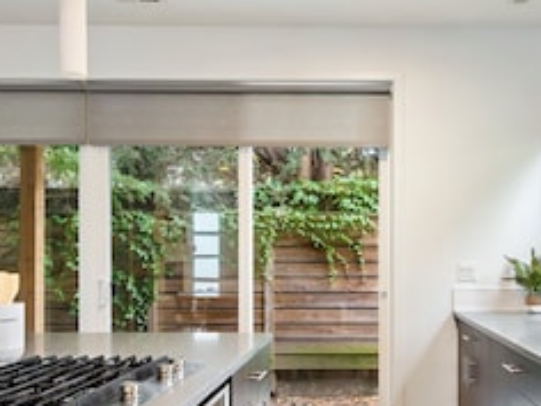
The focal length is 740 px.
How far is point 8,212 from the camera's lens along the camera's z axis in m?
5.01

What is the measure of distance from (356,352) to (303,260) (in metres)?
0.72

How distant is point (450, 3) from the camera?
4.16 m

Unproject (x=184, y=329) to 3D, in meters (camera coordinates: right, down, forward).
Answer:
(-0.54, 0.82, 4.83)

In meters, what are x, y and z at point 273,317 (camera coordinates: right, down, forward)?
(0.04, 0.77, 4.92)

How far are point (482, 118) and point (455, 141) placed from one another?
223 millimetres

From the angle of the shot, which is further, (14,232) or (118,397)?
(14,232)

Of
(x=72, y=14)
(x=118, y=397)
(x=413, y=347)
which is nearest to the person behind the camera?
(x=118, y=397)

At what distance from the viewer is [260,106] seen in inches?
185

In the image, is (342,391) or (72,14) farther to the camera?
(342,391)

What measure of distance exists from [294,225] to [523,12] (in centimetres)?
194

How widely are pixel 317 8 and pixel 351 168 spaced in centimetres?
109

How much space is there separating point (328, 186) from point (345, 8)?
1.18 meters

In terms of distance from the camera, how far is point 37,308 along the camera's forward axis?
498 cm

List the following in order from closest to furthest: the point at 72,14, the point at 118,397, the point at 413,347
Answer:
1. the point at 118,397
2. the point at 72,14
3. the point at 413,347

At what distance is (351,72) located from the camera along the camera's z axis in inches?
181

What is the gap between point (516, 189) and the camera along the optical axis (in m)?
4.44

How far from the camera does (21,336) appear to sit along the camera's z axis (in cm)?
226

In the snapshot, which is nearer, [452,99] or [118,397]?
[118,397]

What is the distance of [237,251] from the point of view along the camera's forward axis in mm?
4820

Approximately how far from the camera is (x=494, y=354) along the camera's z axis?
3.20 meters

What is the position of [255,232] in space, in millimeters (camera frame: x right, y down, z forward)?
(-80, 202, 4845)

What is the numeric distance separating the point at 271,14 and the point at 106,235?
67.4 inches
